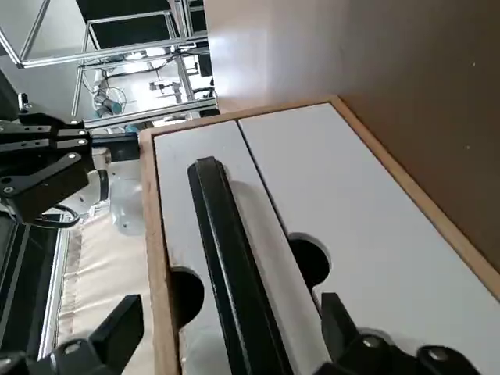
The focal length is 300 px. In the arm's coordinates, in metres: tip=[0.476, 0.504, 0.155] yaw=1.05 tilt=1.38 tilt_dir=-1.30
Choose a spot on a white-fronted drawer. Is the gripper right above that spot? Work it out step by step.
White-fronted drawer: pixel (186, 226)
Going straight down, the gripper lands at: (488, 222)
Gap right in the picture: about -0.066 m
Gap up in the picture: about -0.028 m
Picture right, in the arm's axes = (cos(yaw), sin(yaw)) = (cos(1.05), sin(1.05)) = (0.498, 0.867)
Picture up, in the arm's axes = (-sin(yaw), cos(yaw)) = (-0.867, 0.498)
Move = gap right * picture right + gap up * picture up = -0.066 * (0.498, 0.867) + (-0.028) * (-0.867, 0.498) = (-0.009, -0.071) m
New position = tip + move = (0.476, 0.504) + (-0.009, -0.071) = (0.467, 0.433) m
Distance to move = sqrt((-0.009)^2 + (-0.071)^2) = 0.072 m
Lined up (within 0.02 m)? 0.072 >= 0.02, so no
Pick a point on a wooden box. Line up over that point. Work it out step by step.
Wooden box: pixel (161, 258)
Going straight down, the gripper lands at: (488, 222)
Gap right in the picture: about -0.045 m
Gap up in the picture: about -0.027 m
Picture right, in the arm's axes = (cos(yaw), sin(yaw)) = (cos(1.05), sin(1.05)) = (0.498, 0.867)
Picture up, in the arm's axes = (-sin(yaw), cos(yaw)) = (-0.867, 0.498)
Move = gap right * picture right + gap up * picture up = -0.045 * (0.498, 0.867) + (-0.027) * (-0.867, 0.498) = (0.001, -0.052) m
New position = tip + move = (0.476, 0.504) + (0.001, -0.052) = (0.477, 0.452) m
Distance to move = sqrt(0.001^2 + (-0.052)^2) = 0.052 m
Already lined up (within 0.02 m)? 0.052 >= 0.02, so no
